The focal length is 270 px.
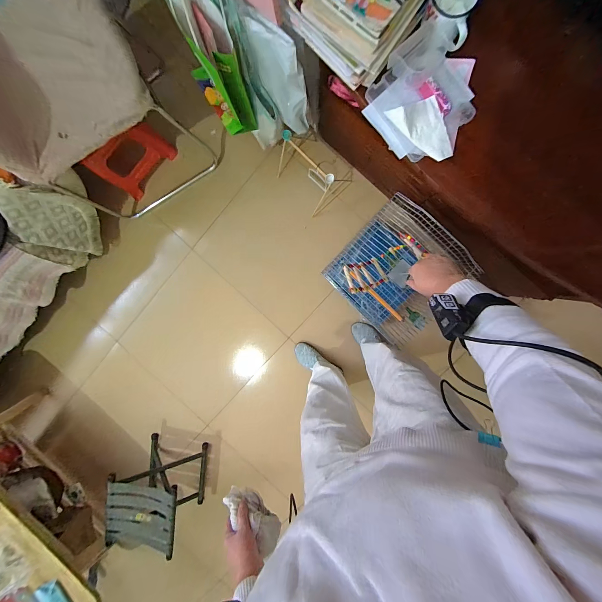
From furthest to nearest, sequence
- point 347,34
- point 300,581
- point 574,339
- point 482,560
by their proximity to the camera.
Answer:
point 574,339 → point 347,34 → point 300,581 → point 482,560

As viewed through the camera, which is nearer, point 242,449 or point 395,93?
point 395,93

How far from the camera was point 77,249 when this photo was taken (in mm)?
1062

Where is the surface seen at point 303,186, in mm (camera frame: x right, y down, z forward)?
(9, -480, 1116)

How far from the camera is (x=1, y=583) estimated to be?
0.885 meters

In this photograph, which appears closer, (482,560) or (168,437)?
(482,560)

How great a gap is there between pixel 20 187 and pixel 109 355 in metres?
0.787

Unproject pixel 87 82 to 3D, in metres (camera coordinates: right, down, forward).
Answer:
(-0.578, -0.593, 0.721)

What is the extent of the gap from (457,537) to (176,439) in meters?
1.409

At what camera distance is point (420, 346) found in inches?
34.49

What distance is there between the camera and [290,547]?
24.9 cm

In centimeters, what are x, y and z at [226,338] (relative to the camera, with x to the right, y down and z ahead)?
(-37.0, 18.6, 132.5)

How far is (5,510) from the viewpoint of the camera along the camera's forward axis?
897 millimetres

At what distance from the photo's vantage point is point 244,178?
3.699 feet

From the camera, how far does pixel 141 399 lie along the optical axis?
4.362 ft

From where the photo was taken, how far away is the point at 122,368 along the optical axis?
1.319 metres

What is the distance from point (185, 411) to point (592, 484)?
4.678 ft

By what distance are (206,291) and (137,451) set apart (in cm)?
84.4

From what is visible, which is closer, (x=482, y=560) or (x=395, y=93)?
(x=482, y=560)

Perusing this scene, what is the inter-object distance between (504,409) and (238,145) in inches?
47.03

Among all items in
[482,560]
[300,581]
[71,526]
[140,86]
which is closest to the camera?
[482,560]

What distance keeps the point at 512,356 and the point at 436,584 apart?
0.724 ft

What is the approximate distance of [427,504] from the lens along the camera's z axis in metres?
0.194
